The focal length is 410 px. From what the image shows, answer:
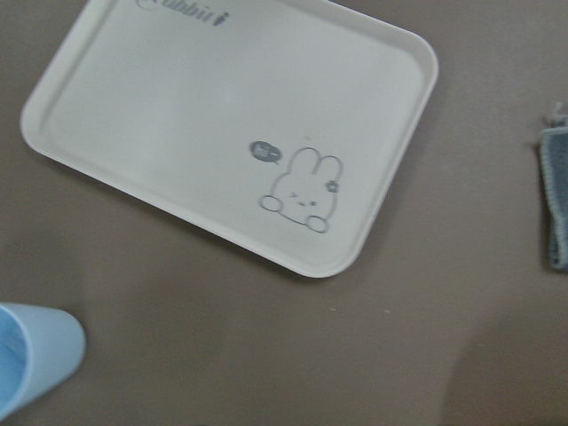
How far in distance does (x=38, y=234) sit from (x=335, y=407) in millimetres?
276

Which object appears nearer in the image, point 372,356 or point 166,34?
point 372,356

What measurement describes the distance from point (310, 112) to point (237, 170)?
79 millimetres

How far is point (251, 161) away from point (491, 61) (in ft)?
0.728

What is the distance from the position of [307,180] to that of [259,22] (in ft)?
0.495

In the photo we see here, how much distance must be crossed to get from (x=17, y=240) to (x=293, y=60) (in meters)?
0.278

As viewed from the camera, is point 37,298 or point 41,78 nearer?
point 37,298

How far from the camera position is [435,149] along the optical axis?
1.112 ft

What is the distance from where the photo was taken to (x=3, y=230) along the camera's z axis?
343 millimetres

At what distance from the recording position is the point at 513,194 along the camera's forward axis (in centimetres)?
33.0

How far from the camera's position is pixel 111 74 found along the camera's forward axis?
363 mm

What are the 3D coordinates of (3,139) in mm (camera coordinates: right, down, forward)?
(-246, -63, 357)

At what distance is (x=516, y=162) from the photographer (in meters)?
0.334

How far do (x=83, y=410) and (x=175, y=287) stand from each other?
0.115m

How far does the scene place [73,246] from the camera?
0.338 m

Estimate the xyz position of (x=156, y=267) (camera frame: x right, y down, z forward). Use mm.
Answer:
(-104, 45, 332)

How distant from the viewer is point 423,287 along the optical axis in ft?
1.051

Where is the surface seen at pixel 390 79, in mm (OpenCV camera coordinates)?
(90, -113, 349)

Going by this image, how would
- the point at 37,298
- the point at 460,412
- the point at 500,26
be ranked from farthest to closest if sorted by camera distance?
the point at 500,26 → the point at 37,298 → the point at 460,412

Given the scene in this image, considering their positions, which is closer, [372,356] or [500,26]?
[372,356]

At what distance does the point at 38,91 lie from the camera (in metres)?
0.356

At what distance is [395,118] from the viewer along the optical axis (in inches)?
13.52

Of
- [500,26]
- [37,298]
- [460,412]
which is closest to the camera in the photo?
[460,412]
